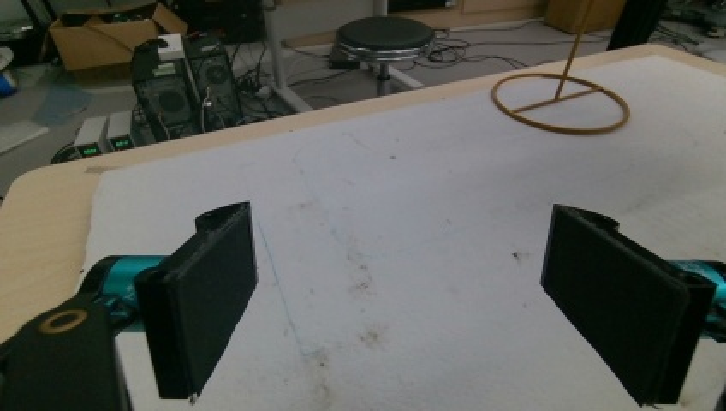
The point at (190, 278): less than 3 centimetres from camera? no
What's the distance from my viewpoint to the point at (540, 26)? 274.7 centimetres
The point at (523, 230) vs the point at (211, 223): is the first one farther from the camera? yes
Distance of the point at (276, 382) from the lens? 21.4 centimetres
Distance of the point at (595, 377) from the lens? 21.3 centimetres
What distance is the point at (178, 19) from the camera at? 233.5 centimetres
